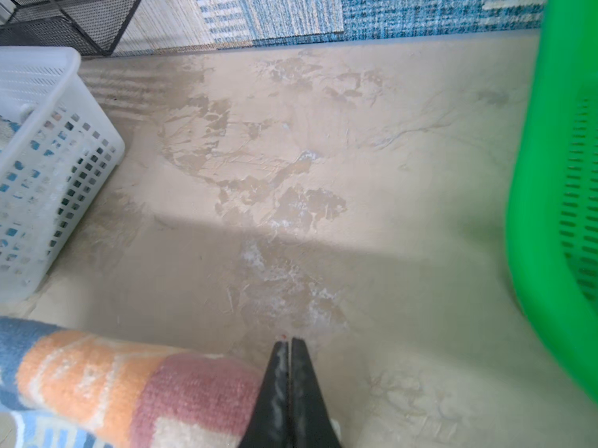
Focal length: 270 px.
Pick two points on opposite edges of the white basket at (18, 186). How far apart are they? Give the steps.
Actual size ≈ 26.1 cm
Edges: (18, 46), (18, 299)
Apparent size = 299 - 46 = 253 px
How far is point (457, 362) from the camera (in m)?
0.162
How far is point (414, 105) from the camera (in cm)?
24.4
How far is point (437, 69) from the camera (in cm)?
25.3
